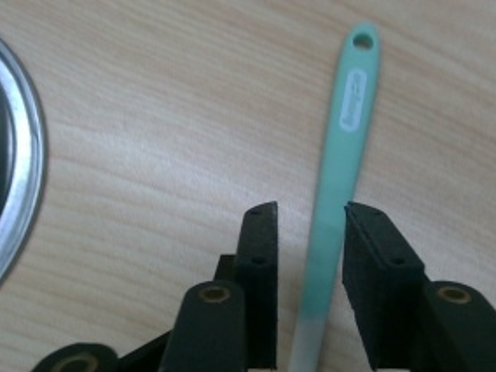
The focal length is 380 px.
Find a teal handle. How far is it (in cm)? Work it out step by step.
Position in the image: (357, 77)
Endpoints: (313, 317), (366, 23)
Apparent size = sqrt((366 - 313)^2 + (317 - 23)^2) = 299 px
True size: about 10.9 cm
Depth = focal length * true size / apparent size = 380 * 10.9 / 299 = 13.9 cm
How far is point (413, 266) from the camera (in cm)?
7.2
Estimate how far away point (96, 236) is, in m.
0.133
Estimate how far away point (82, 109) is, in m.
0.141
